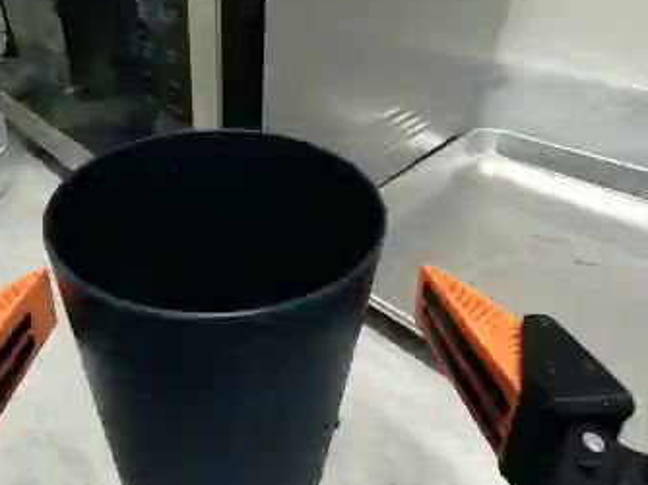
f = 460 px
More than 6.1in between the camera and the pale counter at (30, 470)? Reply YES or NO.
YES.
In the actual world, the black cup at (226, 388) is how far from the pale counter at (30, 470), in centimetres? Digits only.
18.8
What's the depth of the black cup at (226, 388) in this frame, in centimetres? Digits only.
10.0
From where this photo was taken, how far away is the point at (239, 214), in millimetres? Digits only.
170
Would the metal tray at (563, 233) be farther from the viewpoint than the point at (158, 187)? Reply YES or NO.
YES.
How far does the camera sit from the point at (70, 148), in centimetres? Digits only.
36.1
